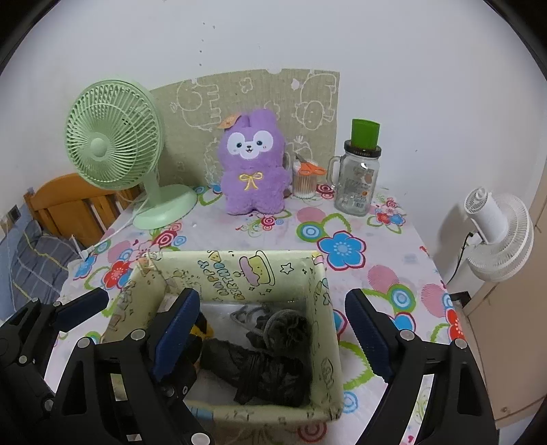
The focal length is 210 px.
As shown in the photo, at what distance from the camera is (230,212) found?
1.362 feet

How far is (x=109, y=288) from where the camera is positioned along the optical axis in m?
0.28

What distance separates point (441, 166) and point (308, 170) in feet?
1.39

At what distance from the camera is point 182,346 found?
8.4 cm

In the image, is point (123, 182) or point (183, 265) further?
point (123, 182)

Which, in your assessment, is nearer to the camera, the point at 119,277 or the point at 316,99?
the point at 119,277

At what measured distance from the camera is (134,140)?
0.838ft

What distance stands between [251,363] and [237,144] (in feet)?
1.20

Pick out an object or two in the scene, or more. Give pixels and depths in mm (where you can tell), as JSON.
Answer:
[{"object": "yellow paper-covered box", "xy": [239, 270], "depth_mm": 213}, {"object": "purple plush rabbit", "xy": [250, 164], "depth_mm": 376}, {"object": "black crumpled cloth", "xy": [259, 373], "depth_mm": 162}, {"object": "grey drawstring pouch", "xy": [287, 328], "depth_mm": 175}, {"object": "white fan", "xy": [495, 236]}]

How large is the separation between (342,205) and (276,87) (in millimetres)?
291

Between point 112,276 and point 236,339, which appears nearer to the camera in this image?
point 236,339

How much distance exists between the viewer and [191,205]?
1.489ft

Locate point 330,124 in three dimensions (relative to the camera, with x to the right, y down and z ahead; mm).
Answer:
(133, -249, 419)

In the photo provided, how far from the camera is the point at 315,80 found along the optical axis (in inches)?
14.00

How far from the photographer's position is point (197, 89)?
0.38m

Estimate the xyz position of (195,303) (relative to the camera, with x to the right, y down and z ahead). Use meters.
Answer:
(-0.042, 0.038, 0.106)

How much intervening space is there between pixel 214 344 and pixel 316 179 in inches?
14.79

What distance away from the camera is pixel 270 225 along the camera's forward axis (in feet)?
1.29
